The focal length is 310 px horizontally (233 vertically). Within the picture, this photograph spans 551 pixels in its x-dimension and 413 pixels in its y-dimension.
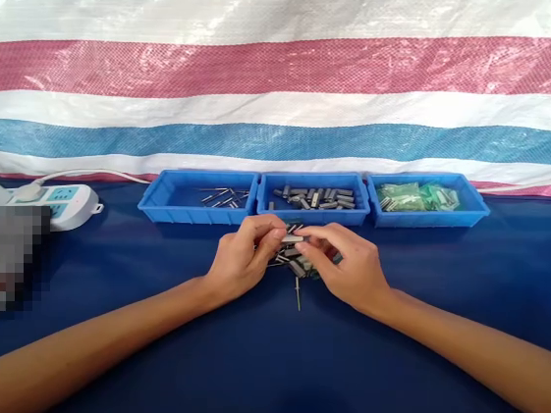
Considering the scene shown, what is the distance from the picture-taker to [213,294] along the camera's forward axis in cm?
33.7

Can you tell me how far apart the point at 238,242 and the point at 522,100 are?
1.229ft

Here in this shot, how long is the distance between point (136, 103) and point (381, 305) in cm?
39.2

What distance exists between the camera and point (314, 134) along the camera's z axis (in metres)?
0.382

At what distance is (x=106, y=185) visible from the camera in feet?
1.795

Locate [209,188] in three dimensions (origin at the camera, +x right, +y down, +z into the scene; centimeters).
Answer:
(-10.4, -4.0, 50.2)

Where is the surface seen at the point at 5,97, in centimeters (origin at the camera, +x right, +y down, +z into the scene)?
(-34.2, -18.6, 40.4)

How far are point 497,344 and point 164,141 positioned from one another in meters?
0.473

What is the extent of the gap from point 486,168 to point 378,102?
22.2 centimetres

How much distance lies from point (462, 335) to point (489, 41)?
367 millimetres

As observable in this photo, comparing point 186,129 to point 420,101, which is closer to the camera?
point 420,101

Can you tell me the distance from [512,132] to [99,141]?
1.780 ft

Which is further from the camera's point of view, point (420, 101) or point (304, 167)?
point (304, 167)

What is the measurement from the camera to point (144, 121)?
383 mm

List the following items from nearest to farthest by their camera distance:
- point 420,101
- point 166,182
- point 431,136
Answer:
point 420,101
point 431,136
point 166,182

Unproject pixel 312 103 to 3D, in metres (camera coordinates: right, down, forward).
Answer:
(0.043, -0.159, 0.338)

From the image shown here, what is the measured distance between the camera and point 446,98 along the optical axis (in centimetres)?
31.9

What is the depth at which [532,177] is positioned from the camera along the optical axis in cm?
42.0

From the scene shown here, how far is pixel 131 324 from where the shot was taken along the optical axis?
0.317 meters

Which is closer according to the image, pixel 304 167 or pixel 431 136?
pixel 431 136

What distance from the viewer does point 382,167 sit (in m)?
0.431

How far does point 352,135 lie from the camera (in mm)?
382

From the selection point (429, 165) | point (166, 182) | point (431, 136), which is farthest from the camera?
point (166, 182)
